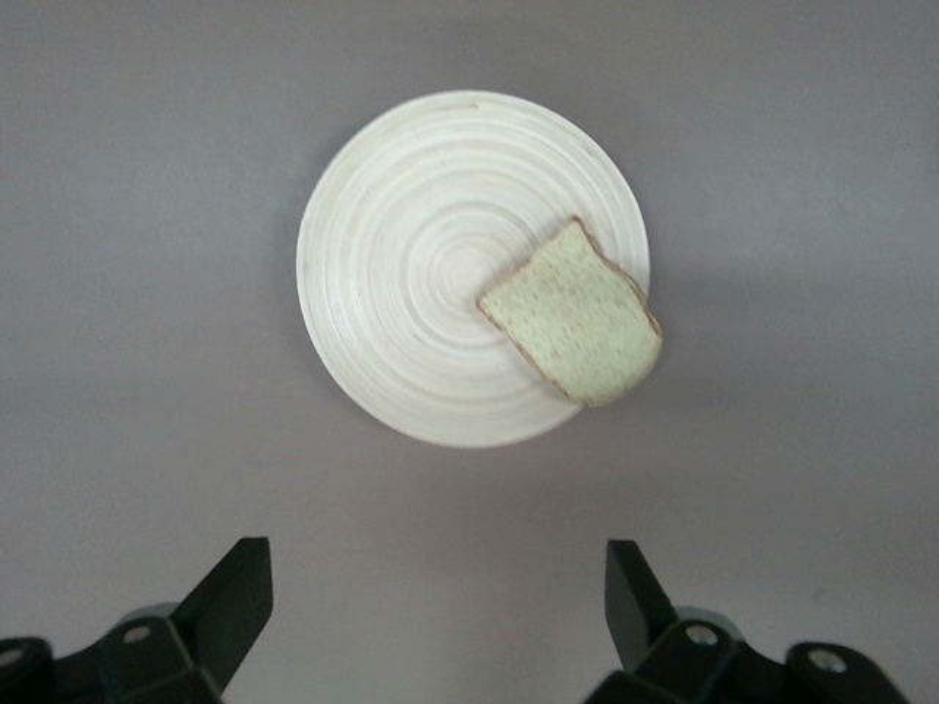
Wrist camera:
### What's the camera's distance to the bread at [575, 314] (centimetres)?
I'd say 49.0 cm.

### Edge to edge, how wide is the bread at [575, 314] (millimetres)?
142 mm, roughly.

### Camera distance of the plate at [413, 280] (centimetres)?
Close to 51.5 cm.

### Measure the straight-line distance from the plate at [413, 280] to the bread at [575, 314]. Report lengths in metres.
About 0.148 m, straight-line.

